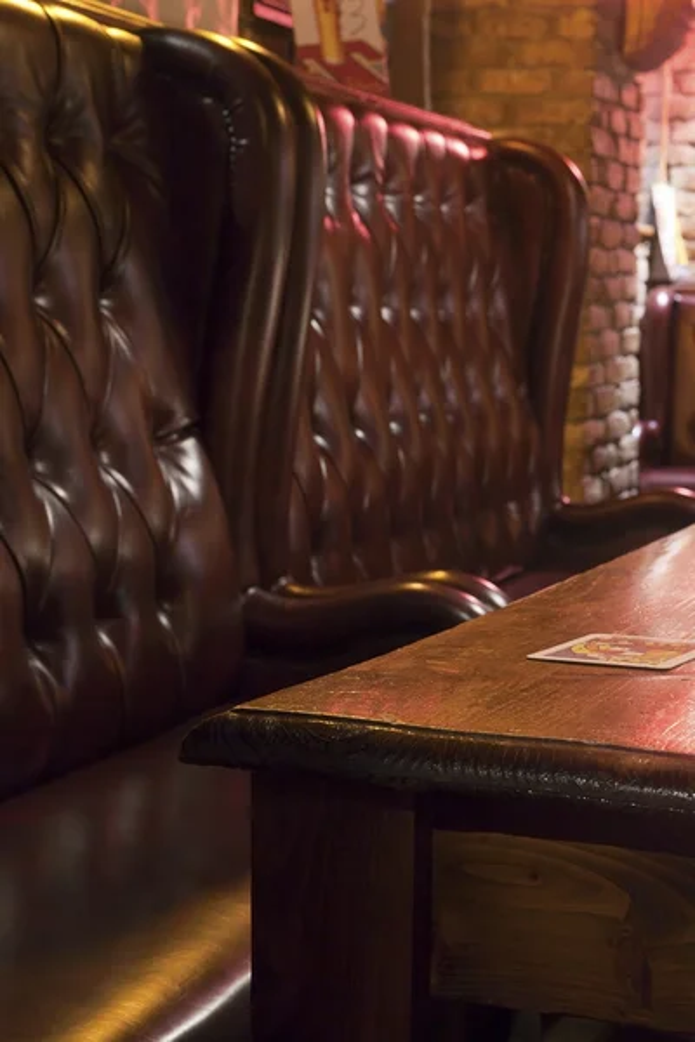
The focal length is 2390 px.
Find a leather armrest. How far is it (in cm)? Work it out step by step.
Location: (355, 612)
Edges: (247, 622), (487, 605)
Size in the image = sqrt((487 - 247)^2 + (622 - 605)^2) = 241 px
Actual size: about 33.0 cm
Distance = focal length * actual size / size in the image = 2390 * 33.0 / 241 = 327.3 cm
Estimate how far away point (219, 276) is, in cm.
329.1
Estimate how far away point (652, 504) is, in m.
4.192
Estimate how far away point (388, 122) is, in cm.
395.7
